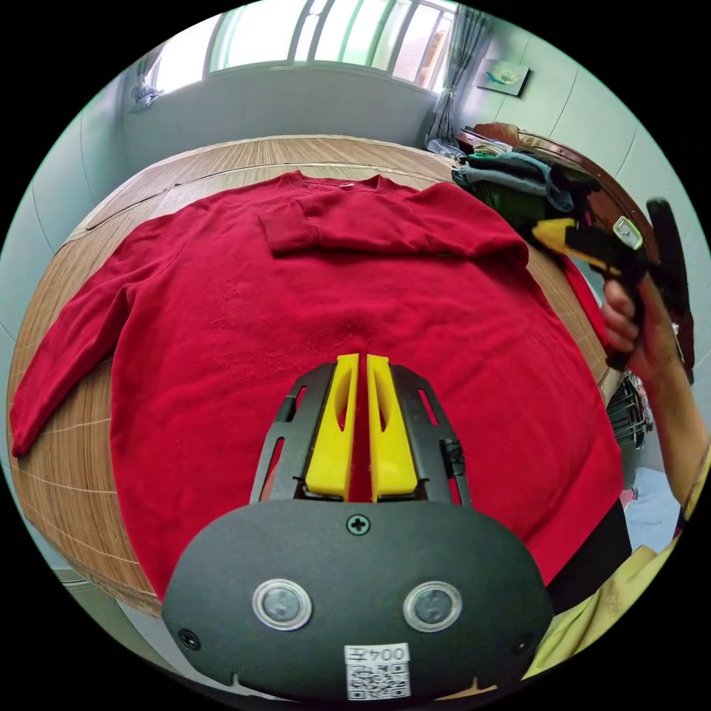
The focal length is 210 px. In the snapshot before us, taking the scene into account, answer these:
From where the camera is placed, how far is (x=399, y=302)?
203mm

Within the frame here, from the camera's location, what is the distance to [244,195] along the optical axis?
25.4cm

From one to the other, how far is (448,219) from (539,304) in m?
0.22

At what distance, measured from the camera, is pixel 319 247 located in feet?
0.72

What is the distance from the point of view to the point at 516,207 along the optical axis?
46.2 centimetres

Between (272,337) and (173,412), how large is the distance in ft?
0.33

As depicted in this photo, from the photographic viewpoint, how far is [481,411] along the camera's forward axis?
6.58 inches

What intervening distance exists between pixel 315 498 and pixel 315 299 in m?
0.16

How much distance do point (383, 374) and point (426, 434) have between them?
0.04 meters

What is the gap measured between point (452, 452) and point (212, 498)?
0.14 metres

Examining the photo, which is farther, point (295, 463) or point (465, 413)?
point (465, 413)

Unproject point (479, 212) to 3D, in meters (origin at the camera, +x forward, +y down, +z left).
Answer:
(0.285, -0.272, -0.220)

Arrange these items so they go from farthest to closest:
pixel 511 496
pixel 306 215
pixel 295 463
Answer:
pixel 306 215 > pixel 511 496 > pixel 295 463

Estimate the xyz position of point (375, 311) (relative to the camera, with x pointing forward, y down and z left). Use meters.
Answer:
(0.191, -0.047, -0.015)

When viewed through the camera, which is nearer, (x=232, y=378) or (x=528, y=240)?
(x=232, y=378)

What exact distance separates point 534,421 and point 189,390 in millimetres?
323

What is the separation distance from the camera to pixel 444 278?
0.786 ft

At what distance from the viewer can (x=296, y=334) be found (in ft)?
0.55

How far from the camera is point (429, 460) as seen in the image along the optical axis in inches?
2.70

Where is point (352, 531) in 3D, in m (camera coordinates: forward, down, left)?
(0.045, 0.044, 0.002)

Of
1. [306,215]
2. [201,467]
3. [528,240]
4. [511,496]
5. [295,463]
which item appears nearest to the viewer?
[295,463]

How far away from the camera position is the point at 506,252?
29.2 cm
